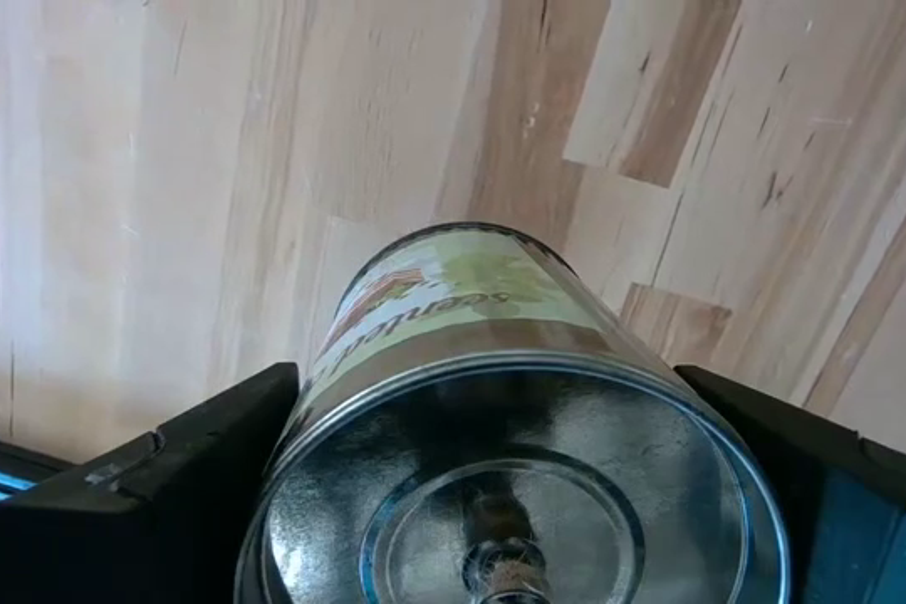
Question: What distance separates the silvery metal holder at column 510, row 452 from the camera? No need to be exact.
Answer: The depth is 3 inches.

